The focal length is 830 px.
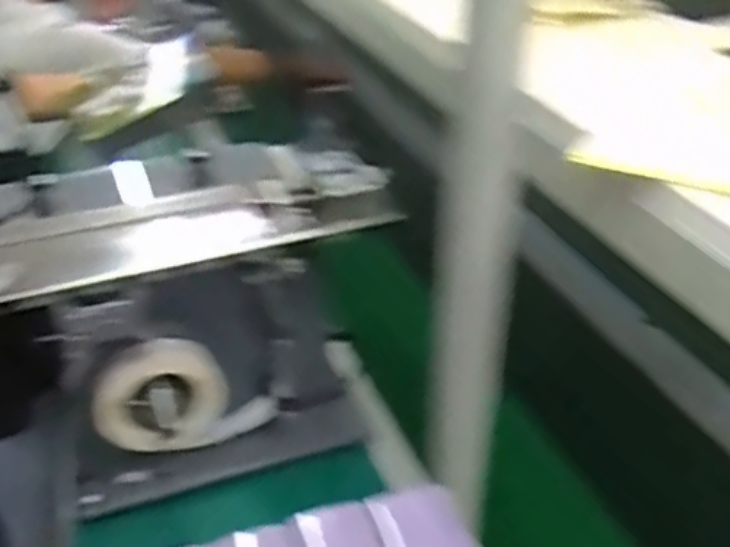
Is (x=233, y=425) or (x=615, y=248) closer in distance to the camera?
(x=615, y=248)

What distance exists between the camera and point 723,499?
0.767 meters

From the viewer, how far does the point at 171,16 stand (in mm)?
2630

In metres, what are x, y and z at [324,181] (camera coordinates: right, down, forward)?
(-0.041, -0.093, 0.837)

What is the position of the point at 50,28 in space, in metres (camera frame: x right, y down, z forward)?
(-0.577, -0.450, 1.507)

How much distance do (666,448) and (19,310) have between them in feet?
1.987

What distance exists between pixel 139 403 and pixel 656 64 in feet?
1.935

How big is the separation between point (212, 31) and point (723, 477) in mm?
1731

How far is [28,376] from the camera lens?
2.655 feet

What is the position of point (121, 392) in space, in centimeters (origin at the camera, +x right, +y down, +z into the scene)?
(-25.2, 12.3, 85.2)

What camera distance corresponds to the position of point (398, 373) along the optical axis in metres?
1.096

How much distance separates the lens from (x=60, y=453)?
89.8 cm

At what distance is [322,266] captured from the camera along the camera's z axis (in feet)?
2.842

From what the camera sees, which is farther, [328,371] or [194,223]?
[328,371]

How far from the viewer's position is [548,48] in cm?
58.3

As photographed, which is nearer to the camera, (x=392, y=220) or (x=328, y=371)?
(x=392, y=220)

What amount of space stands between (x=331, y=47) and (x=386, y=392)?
989mm

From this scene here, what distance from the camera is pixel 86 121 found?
3.337 ft

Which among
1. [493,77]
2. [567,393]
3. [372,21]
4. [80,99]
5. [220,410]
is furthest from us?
[372,21]

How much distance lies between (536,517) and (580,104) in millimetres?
387

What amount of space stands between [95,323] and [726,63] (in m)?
0.575

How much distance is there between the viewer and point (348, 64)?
1767 mm

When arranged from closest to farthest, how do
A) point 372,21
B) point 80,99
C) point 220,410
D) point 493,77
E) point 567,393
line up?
1. point 493,77
2. point 567,393
3. point 220,410
4. point 80,99
5. point 372,21
